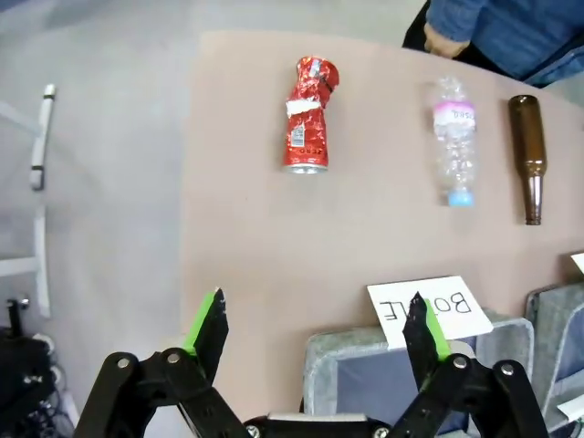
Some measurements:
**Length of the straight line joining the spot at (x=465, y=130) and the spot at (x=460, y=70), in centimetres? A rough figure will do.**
Around 13cm.

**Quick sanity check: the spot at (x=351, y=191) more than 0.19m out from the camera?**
Yep.

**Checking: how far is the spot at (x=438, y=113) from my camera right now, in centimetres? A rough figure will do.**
Around 37cm.

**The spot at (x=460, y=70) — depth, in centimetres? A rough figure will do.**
Around 41cm.

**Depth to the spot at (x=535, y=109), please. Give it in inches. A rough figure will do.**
Around 15in.

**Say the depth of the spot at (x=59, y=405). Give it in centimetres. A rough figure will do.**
Around 106cm.

